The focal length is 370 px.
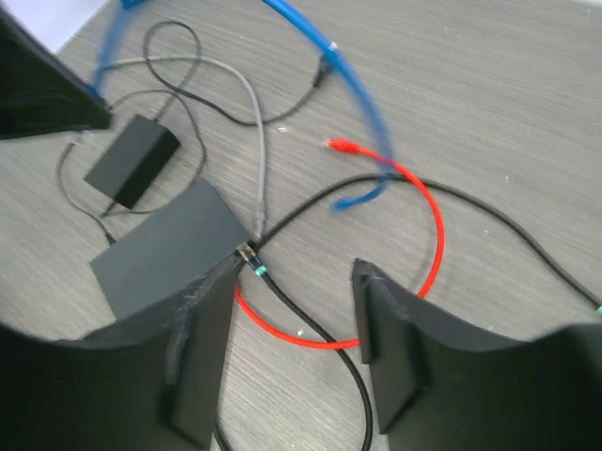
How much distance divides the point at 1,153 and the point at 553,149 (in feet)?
2.32

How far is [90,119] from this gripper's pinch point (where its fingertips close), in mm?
204

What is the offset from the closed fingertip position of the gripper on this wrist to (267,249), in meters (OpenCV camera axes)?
(-0.034, 0.008, 0.244)

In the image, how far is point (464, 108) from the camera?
0.41 meters

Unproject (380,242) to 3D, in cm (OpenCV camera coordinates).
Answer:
(7.9, 1.8, 37.3)

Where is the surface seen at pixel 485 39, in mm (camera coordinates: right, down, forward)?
(221, -223, 439)

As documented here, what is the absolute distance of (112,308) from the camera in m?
0.38

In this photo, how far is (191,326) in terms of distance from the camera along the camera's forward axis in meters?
0.09

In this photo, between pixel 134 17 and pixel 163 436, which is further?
pixel 134 17

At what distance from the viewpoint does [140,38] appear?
55.9 centimetres

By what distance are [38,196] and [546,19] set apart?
2.213ft

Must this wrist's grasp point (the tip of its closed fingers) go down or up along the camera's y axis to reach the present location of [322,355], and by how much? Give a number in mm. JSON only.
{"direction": "down", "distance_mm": 104}

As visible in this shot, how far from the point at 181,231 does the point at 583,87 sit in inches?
18.11

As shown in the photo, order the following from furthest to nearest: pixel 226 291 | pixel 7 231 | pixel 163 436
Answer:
pixel 7 231 → pixel 226 291 → pixel 163 436

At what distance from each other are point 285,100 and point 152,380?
434 millimetres

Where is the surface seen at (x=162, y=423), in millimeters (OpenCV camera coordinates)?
(-29, 41, 76)

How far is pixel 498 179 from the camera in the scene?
37.4cm

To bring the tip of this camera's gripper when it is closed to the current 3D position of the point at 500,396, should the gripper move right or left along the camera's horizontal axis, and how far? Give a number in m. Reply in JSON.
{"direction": "right", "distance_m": 0.030}

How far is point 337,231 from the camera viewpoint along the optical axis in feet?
1.27

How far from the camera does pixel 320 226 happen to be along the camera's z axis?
0.39 m

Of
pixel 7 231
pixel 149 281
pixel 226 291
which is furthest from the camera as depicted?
pixel 7 231

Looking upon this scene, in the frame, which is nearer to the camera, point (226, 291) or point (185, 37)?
point (226, 291)

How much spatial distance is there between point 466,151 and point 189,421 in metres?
0.38

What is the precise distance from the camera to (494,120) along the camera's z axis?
399mm

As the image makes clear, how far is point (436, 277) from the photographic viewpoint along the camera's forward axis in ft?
1.15

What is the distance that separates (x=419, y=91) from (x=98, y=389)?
45.0cm

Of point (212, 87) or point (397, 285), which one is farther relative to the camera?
point (212, 87)
